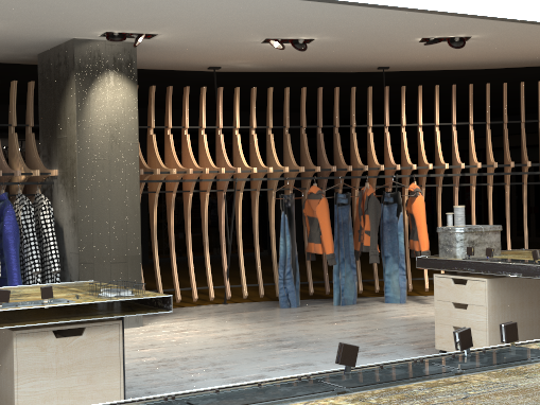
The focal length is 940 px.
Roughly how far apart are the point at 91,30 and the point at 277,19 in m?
1.70

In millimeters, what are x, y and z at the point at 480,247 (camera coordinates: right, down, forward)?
(1610, 345, 7189)

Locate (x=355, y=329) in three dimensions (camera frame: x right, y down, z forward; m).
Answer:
(0.79, 1.17, 8.68)

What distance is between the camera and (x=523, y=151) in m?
10.9

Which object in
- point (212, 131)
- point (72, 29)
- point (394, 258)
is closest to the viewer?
point (72, 29)

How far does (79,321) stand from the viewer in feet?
16.2

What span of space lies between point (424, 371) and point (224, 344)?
17.8ft

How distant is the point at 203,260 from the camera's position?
18358 mm

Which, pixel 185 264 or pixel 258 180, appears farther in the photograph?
pixel 185 264

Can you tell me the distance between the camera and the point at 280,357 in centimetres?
729

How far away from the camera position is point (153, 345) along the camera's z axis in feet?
26.5

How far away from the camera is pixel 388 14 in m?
7.99

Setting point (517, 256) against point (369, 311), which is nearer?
point (517, 256)

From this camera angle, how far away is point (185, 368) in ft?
22.8

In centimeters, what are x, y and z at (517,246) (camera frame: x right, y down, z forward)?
(531, 94, 2015)

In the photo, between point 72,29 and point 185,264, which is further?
point 185,264

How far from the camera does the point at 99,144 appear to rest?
29.5 feet

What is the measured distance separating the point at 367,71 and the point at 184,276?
490cm

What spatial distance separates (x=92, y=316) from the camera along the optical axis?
485cm

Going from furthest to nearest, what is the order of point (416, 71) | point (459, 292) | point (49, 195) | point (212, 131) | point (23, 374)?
1. point (212, 131)
2. point (416, 71)
3. point (49, 195)
4. point (459, 292)
5. point (23, 374)

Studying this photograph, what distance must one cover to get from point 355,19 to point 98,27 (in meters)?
2.27

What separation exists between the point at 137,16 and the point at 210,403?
5924 mm

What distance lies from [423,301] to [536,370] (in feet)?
26.2
